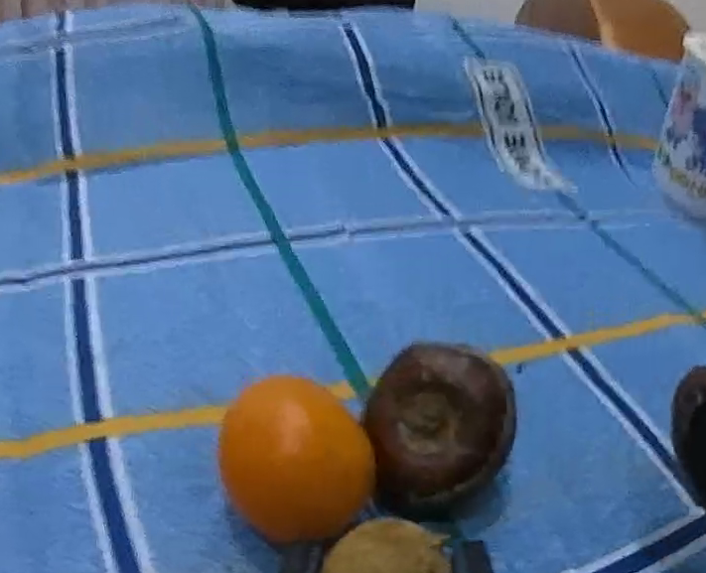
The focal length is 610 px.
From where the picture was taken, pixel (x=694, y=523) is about six inches away.
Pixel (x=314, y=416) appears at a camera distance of five inches.
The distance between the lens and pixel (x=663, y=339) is eight inches.
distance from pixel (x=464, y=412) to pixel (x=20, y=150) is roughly nine inches
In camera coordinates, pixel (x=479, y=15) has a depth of eighty-eight inches.
